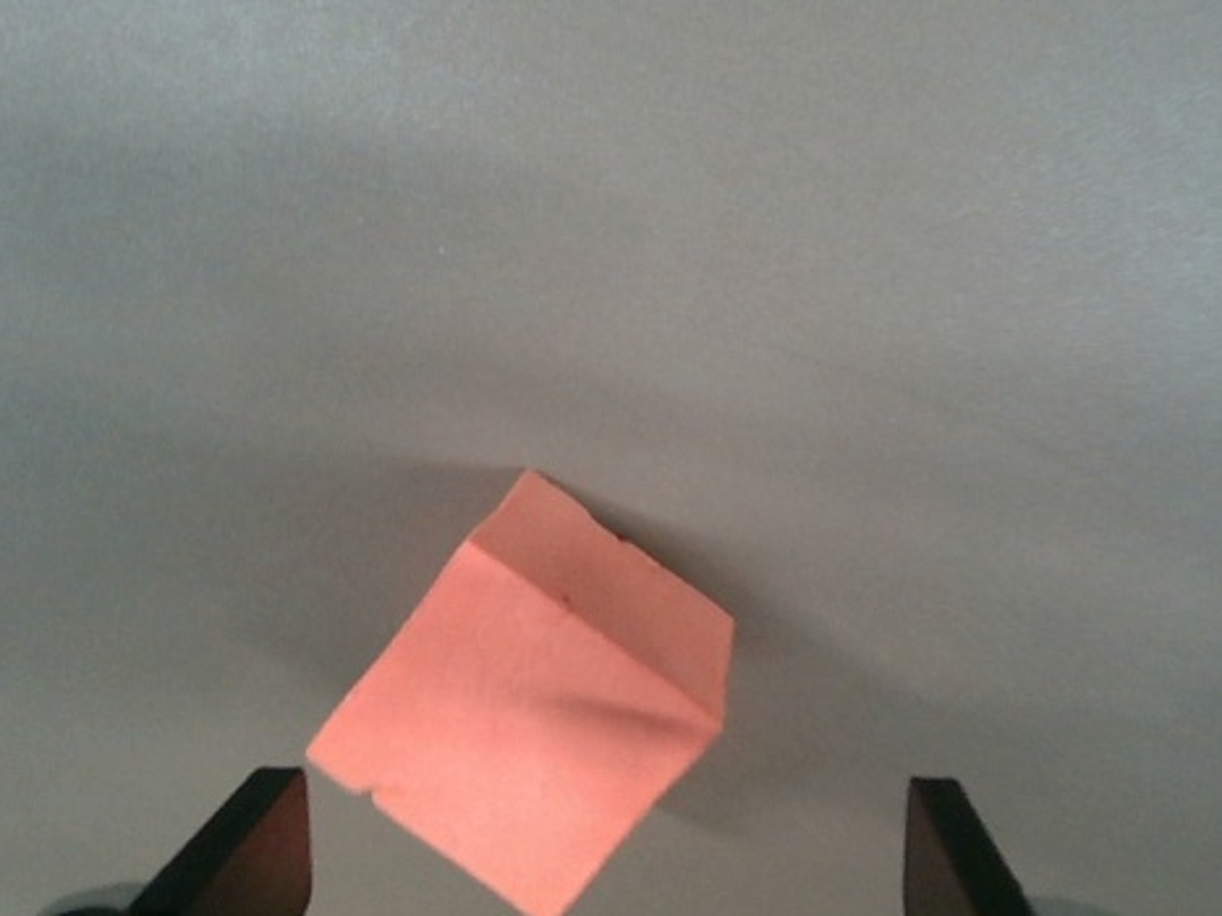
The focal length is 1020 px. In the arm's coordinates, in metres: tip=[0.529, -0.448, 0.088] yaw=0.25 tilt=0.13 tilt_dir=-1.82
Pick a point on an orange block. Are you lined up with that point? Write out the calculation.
Orange block: pixel (545, 694)
Spot straight below the gripper: (631, 733)
Gap right in the image ≈ -0.017 m
Gap up in the image ≈ 0.007 m
Image right, in the arm's axes = (cos(yaw), sin(yaw)) = (cos(0.25), sin(0.25)) = (0.969, 0.247)
Image up, in the arm's axes = (-sin(yaw), cos(yaw)) = (-0.247, 0.969)
Move = gap right · image right + gap up · image up = -0.017 · (0.969, 0.247) + 0.007 · (-0.247, 0.969) = (-0.018, 0.003) m
Target = tip + move = (0.529, -0.448) + (-0.018, 0.003) = (0.511, -0.445) m
Distance to move = √((-0.018)² + 0.003²) = 0.018 m
Lined up (within 0.02 m)? 0.018 < 0.02, so yes
